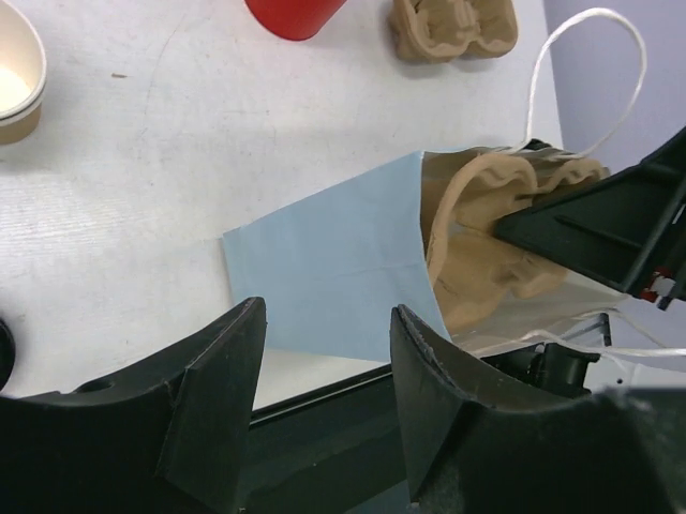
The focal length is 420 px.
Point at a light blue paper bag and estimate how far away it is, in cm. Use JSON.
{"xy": [332, 259], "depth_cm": 24.4}
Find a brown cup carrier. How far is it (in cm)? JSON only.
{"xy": [436, 31], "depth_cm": 56.4}
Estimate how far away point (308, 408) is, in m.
0.475
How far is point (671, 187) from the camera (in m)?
0.206
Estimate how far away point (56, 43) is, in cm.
36.4
